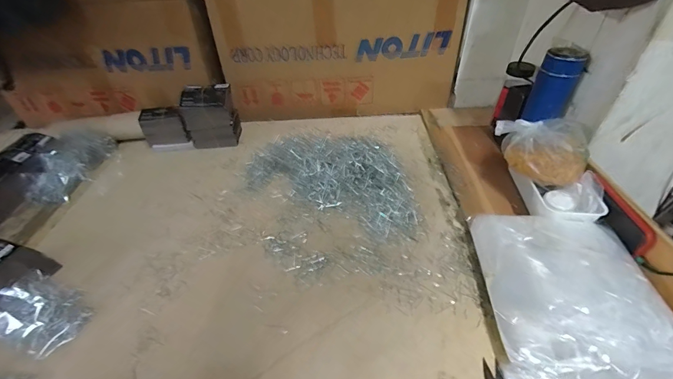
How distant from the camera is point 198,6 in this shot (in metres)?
0.71

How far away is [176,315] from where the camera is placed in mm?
458

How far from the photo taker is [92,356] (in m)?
0.41

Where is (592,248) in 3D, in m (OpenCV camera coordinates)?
(0.352, 0.081, 0.465)

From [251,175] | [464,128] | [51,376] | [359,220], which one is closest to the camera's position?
[51,376]

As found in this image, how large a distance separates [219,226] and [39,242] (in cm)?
32.4

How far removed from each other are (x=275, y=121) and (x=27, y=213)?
555 mm

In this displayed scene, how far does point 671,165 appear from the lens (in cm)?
61.6

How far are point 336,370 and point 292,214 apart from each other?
27.5 cm

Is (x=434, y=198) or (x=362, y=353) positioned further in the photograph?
(x=434, y=198)

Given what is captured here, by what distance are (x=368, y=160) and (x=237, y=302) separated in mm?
331

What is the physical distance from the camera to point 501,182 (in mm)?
667

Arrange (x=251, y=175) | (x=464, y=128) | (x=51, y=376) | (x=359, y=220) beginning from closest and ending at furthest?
(x=51, y=376), (x=359, y=220), (x=251, y=175), (x=464, y=128)

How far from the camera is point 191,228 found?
58.5cm

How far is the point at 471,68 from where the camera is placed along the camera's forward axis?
82.1 cm

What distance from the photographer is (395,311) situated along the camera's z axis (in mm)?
455

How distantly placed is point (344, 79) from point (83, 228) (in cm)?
63.4

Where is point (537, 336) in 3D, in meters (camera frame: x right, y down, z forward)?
(0.233, 0.171, 0.388)

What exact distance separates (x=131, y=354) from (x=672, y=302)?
679 mm

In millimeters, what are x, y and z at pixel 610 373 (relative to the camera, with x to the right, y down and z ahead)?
(296, 199, 364)

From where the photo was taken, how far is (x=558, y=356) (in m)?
0.37

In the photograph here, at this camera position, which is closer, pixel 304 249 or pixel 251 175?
pixel 304 249

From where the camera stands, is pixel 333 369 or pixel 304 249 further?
pixel 304 249
